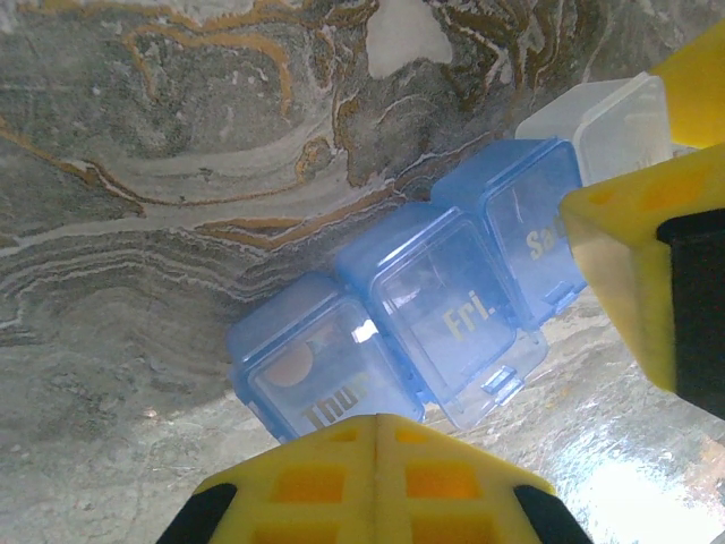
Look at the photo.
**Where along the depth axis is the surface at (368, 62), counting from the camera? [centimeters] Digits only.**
9.5

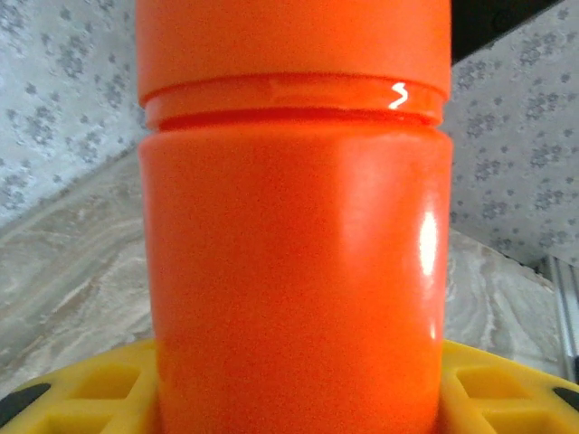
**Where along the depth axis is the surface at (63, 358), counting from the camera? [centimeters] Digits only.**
34.4

